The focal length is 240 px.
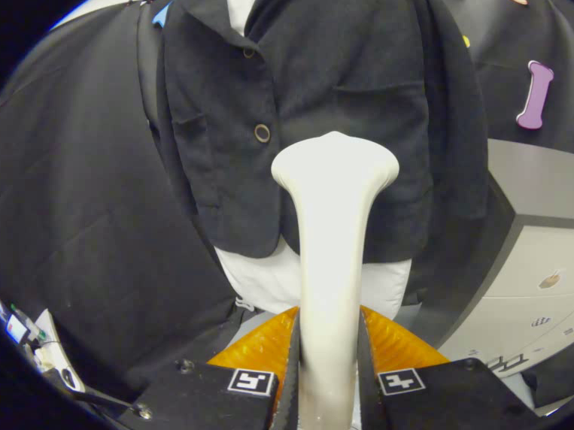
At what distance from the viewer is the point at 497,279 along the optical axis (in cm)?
20.9

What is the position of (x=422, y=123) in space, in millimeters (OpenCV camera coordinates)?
(138, -113, 209)

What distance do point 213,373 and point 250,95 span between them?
290 millimetres

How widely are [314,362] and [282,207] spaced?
0.23 metres

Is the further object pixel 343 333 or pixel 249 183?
pixel 249 183

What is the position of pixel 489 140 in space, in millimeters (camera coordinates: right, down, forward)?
(355, -157, 301)

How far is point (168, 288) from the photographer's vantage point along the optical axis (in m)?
1.02

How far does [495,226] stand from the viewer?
202 millimetres

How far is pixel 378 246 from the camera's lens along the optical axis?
0.30m

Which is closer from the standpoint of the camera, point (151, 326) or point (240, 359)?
point (240, 359)

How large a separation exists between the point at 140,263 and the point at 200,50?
95.9cm

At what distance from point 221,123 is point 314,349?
0.949 ft

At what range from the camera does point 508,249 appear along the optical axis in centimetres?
18.1

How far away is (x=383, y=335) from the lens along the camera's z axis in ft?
0.31

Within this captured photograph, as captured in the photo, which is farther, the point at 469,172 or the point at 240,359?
the point at 469,172

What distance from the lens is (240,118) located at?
0.881ft

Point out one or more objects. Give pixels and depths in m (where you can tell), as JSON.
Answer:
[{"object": "dark buttoned jacket", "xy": [311, 88], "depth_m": 0.227}, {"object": "cream-white garment steamer", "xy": [332, 239], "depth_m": 0.126}, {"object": "grey-white drawer cabinet", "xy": [566, 254]}]

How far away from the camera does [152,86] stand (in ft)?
2.18
